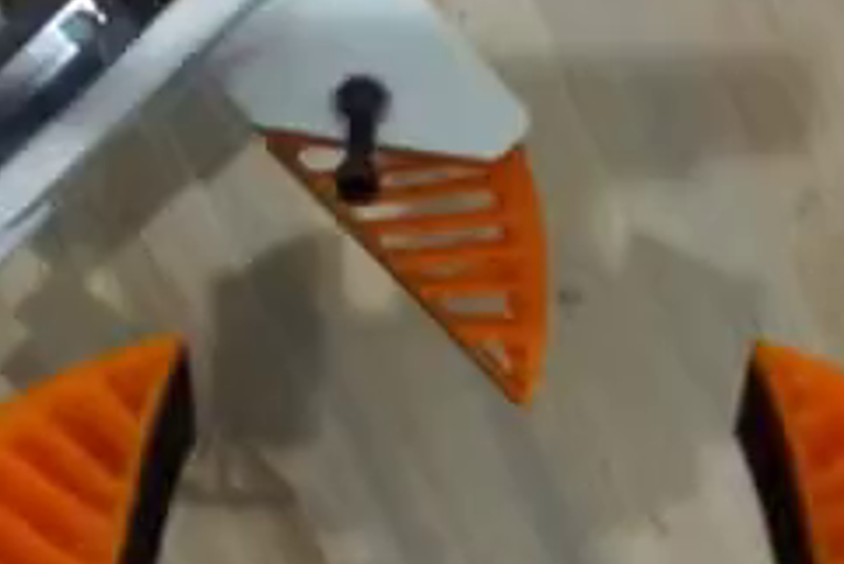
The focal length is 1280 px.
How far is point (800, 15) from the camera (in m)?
0.41
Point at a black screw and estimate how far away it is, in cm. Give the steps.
Pixel: (355, 110)
Opposite edges: (362, 75), (362, 201)
Apparent span = 201 − 75 = 126 px
Actual span ≈ 2.3 cm
Distance from the camera = focal length × actual span / apparent span = 1280 × 2.3 / 126 = 23.4 cm
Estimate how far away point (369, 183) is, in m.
0.24
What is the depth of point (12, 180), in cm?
22.4
